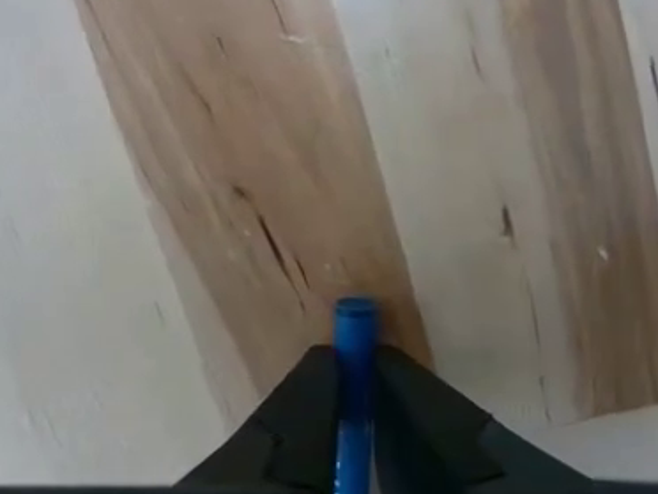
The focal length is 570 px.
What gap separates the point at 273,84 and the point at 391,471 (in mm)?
64

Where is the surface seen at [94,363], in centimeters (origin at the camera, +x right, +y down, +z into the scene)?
(-4.6, 2.3, 10.8)

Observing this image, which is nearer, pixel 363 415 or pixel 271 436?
pixel 271 436

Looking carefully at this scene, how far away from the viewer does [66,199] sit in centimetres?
10.4

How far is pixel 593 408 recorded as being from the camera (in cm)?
10.1

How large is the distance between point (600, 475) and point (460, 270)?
46 mm

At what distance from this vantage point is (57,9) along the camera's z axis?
9.9cm

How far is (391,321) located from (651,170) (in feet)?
0.16

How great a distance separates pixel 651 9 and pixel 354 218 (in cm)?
5.5

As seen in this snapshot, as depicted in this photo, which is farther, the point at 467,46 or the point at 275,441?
the point at 467,46

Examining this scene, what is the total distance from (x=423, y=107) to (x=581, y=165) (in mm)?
27

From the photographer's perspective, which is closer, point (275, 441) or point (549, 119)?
point (275, 441)

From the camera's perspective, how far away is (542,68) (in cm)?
9.3

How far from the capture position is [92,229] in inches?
4.10

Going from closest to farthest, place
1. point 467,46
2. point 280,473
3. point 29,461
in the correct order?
point 280,473, point 467,46, point 29,461

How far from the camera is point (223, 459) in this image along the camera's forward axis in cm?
6.2

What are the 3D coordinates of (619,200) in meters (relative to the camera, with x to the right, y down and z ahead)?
(0.047, -0.007, 0.095)

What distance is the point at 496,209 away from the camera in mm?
97

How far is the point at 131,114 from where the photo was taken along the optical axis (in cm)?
10.0

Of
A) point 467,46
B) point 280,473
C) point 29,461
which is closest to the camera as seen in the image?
point 280,473

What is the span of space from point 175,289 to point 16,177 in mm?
36

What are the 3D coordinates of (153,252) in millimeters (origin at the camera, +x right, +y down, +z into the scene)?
(-32, 1, 104)

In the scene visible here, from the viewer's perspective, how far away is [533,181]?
96 mm
